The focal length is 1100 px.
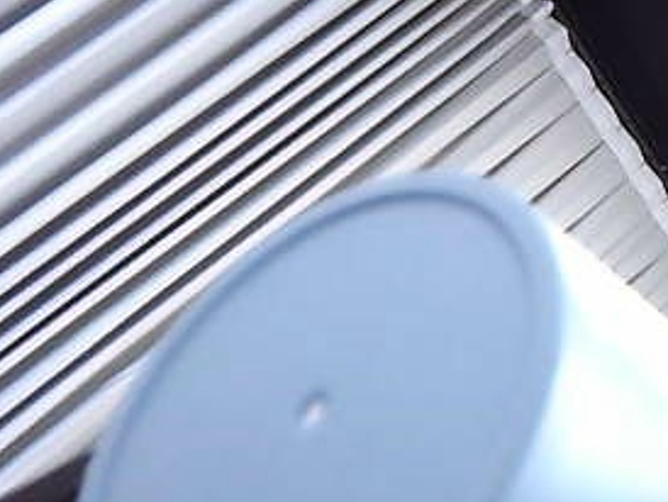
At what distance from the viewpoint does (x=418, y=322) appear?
0.092m

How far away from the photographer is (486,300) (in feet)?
0.293

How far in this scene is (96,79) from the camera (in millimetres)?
1722

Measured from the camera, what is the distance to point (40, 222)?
171.1 cm

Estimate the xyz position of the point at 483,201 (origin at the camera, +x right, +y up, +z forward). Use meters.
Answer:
(0.013, 0.004, 0.095)

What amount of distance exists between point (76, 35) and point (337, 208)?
66.76 inches

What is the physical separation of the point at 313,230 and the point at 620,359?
0.034m

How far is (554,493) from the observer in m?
0.080

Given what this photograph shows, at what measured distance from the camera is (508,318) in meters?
0.087

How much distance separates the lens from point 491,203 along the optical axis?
0.095 metres

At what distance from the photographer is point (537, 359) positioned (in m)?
0.083

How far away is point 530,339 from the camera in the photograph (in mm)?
85

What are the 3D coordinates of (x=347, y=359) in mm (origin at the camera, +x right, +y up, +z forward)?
(1, -9, 94)

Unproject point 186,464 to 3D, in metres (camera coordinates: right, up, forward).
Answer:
(-0.012, -0.018, 0.097)

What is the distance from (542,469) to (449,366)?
0.47 inches
